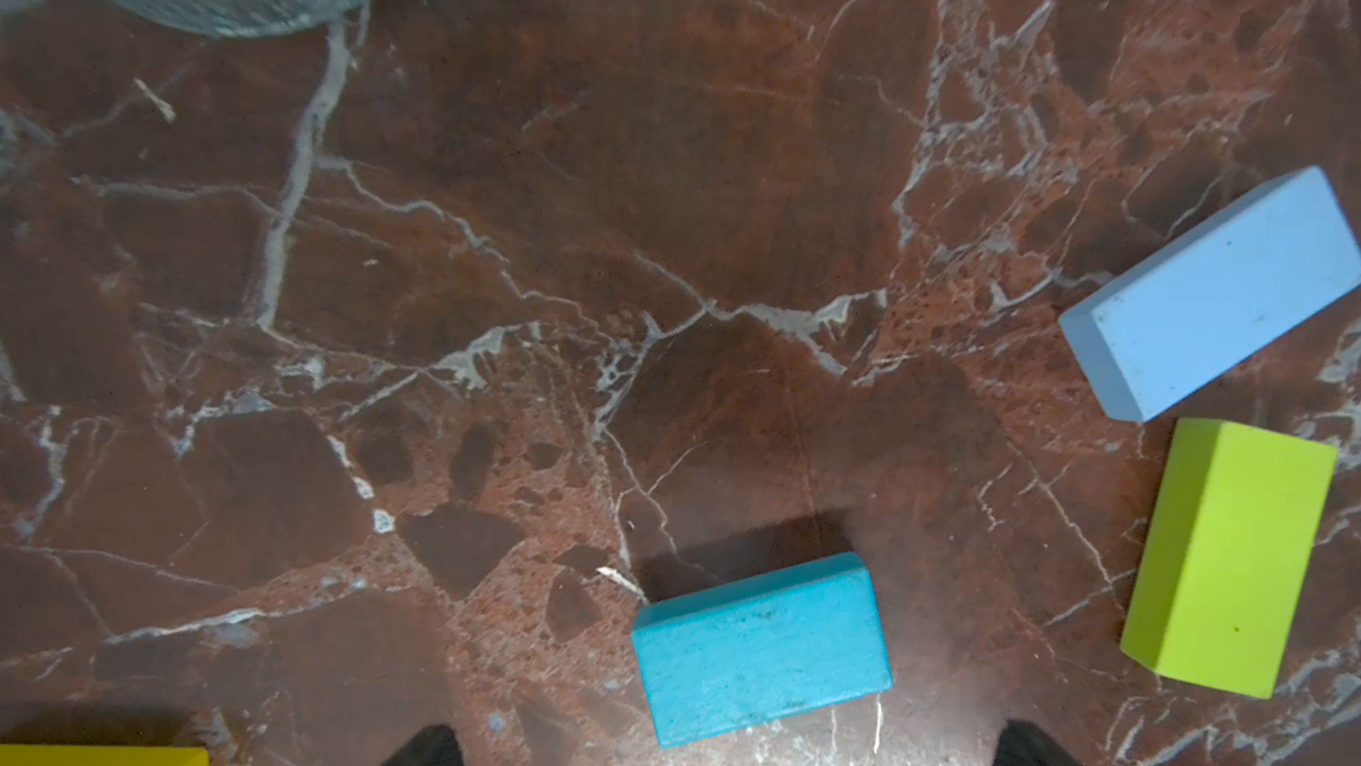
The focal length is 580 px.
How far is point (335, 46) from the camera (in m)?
0.143
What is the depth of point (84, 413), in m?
0.150
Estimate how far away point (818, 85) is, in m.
0.145
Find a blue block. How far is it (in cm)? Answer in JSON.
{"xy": [1270, 262], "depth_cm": 13.4}
